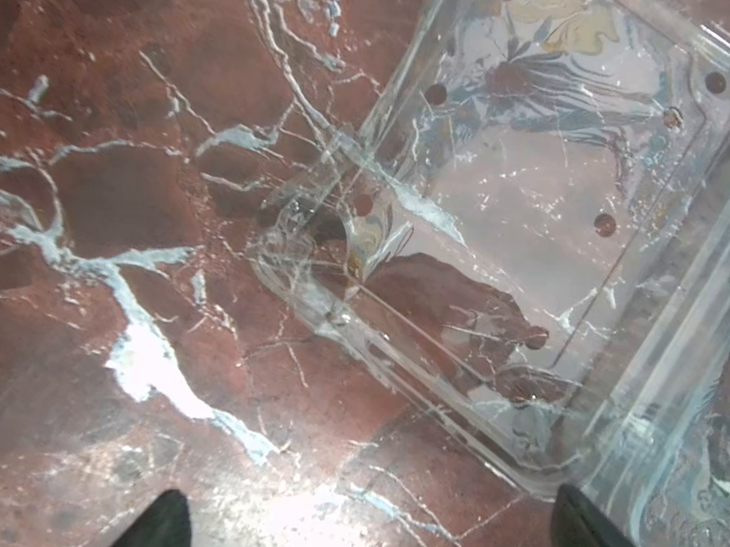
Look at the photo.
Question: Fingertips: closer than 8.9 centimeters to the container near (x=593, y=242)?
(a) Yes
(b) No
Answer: (b)

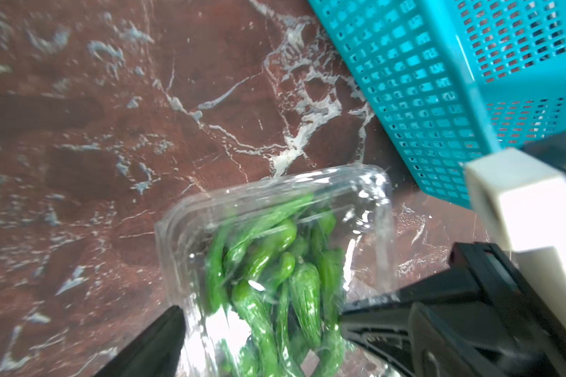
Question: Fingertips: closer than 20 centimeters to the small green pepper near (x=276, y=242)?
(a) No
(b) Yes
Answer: (b)

